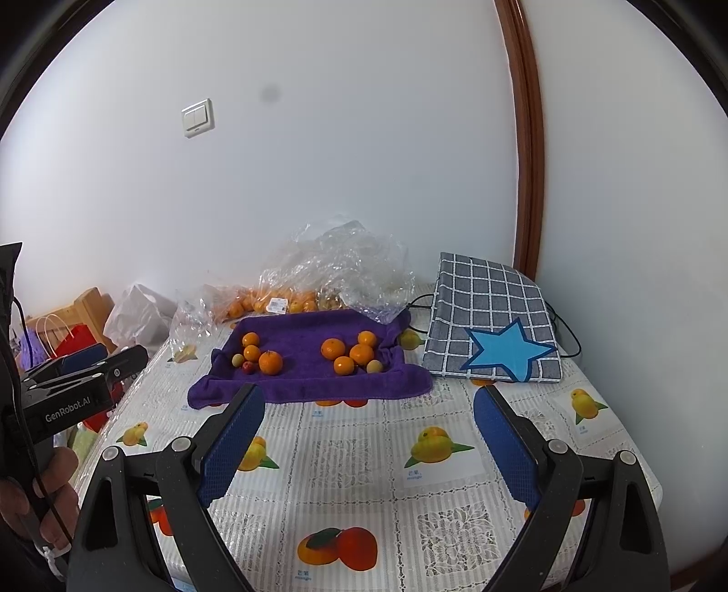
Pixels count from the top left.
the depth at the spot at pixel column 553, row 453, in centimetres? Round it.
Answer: 6 centimetres
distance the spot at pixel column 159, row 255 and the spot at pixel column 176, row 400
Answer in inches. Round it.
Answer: 20 inches
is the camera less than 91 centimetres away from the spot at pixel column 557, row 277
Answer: yes
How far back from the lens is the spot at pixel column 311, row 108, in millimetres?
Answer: 515 millimetres
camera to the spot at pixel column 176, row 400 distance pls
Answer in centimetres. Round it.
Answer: 41 centimetres
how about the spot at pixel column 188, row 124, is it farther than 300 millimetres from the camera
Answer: yes
